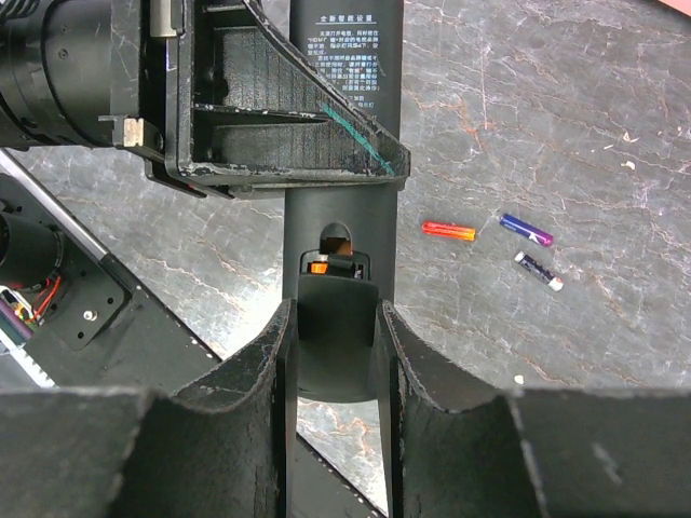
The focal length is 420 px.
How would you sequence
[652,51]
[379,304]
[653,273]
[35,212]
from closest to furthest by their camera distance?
[379,304] → [653,273] → [652,51] → [35,212]

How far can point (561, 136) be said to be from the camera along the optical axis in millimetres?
363

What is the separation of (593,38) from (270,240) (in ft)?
1.123

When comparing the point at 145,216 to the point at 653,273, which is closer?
the point at 653,273

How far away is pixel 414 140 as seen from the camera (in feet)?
1.244

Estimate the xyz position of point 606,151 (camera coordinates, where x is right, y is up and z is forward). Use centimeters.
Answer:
(22.4, 9.2, 35.6)

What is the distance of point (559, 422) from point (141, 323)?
1.319 feet

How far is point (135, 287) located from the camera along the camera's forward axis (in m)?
0.387

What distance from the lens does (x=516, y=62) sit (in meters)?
0.380

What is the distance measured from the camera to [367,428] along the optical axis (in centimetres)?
34.1

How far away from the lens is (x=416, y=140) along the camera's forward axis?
37.9 centimetres

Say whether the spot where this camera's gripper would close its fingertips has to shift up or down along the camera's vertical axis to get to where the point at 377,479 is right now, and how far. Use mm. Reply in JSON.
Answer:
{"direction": "down", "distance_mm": 157}

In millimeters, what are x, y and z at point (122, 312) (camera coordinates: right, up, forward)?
(-202, -48, 383)

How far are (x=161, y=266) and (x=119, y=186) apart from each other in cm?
9.5

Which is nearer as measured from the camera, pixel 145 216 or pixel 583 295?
pixel 583 295

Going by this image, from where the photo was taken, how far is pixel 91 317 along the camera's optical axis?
1.228 feet

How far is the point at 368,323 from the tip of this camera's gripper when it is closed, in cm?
1.2

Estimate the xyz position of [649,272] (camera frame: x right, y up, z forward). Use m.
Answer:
(0.245, -0.010, 0.335)

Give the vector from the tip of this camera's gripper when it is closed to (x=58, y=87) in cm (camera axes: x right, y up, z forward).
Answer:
(-10.4, 8.2, 0.6)

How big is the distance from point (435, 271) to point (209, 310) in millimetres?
201

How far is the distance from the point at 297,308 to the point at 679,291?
0.334 meters

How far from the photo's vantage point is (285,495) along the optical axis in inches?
3.53

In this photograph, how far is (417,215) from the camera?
36.7 cm

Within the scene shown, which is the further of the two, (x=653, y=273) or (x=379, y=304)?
(x=653, y=273)

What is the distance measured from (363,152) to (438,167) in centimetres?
24.0

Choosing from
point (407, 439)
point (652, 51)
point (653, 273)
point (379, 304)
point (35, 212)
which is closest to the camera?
point (407, 439)

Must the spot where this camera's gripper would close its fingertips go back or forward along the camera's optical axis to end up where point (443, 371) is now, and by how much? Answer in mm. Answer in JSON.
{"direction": "back", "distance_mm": 63}
